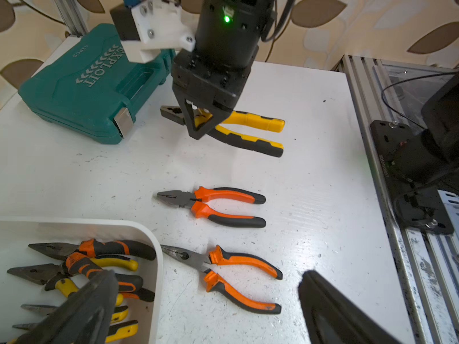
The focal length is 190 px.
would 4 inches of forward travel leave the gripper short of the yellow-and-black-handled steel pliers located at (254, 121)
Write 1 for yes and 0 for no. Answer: 1
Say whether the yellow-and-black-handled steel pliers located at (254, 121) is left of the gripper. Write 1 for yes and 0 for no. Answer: 0
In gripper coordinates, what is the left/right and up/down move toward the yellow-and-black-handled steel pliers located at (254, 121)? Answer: 2.3 inches to the right, 1.1 inches up
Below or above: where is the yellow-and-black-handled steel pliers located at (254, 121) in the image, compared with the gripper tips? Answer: above
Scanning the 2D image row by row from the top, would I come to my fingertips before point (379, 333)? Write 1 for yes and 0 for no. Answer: 1
